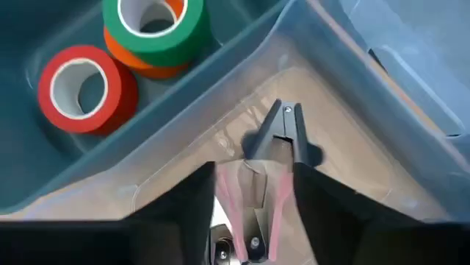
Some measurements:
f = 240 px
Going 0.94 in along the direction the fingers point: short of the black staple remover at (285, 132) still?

yes

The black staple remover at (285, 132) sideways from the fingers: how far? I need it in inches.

0.9 in right

